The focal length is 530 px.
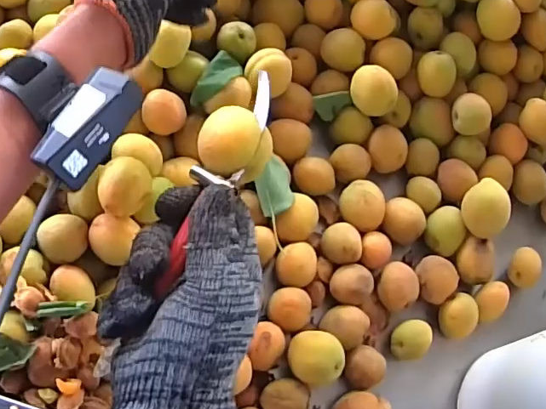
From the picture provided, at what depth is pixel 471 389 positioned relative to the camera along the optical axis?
16.65 inches

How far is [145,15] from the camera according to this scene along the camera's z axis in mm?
319

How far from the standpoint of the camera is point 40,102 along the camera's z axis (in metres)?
0.28

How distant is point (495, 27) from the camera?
0.51m

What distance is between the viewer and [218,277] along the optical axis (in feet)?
0.84

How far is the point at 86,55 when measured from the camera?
300 millimetres
